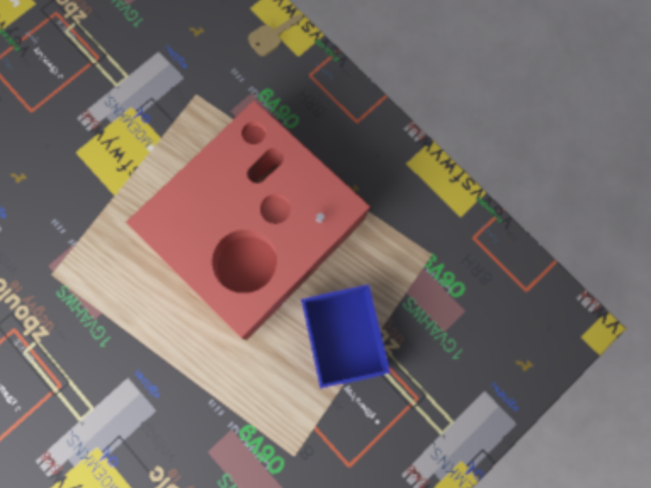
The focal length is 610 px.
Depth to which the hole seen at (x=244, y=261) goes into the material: 1in
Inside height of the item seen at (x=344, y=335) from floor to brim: 1in
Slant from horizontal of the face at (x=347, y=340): 0°
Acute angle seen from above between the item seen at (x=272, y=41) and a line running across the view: 36°
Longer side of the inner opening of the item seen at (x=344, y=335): 3in
